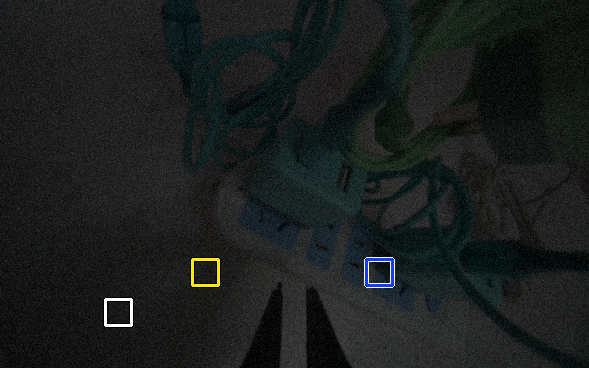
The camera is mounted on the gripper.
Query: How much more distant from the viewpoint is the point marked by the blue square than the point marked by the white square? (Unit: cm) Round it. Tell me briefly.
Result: I'd say 3cm.
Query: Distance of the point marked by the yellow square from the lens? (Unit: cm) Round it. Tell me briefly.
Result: Maybe 12cm.
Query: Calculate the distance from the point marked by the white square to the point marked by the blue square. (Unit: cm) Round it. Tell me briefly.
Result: Roughly 14cm.
